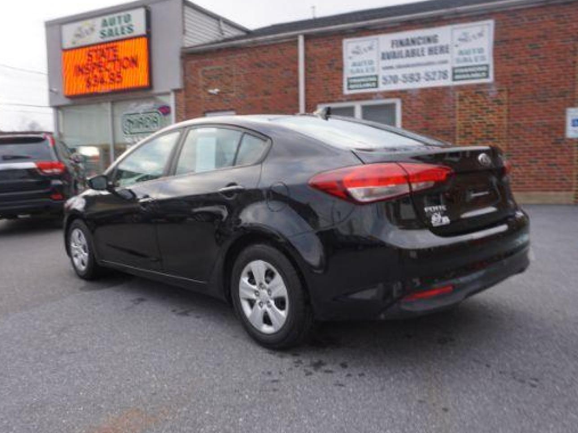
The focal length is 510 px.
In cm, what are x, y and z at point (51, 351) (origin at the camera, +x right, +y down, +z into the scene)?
(-153, 88, 320)

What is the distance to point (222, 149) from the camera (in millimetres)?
3629

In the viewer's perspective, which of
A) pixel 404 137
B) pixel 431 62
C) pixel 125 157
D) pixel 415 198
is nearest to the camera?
pixel 415 198

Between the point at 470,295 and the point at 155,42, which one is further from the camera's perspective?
the point at 155,42

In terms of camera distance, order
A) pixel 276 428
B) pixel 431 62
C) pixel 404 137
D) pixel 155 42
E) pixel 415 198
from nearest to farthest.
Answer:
pixel 276 428
pixel 415 198
pixel 404 137
pixel 431 62
pixel 155 42

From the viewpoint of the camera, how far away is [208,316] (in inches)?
153

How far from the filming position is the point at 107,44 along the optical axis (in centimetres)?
1508

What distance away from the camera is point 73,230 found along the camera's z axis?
513cm

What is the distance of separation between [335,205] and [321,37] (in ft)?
33.1

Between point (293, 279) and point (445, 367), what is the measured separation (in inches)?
38.7

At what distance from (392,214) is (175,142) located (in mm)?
2087

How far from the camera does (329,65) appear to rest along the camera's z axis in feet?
39.3

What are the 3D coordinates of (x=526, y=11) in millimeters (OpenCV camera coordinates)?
(4684, -4053, 10225)

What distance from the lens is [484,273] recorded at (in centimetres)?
301

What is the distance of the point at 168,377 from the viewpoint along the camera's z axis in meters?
2.83

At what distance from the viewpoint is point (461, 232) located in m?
2.94

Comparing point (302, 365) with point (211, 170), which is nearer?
point (302, 365)

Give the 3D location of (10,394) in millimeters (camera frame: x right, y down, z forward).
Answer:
(-1485, 952, 2625)

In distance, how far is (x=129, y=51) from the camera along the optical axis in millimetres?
14765

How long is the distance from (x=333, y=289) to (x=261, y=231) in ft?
1.91

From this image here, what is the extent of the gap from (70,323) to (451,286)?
2.73m

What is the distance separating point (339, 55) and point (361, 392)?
10342 millimetres

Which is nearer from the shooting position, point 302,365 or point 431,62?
point 302,365
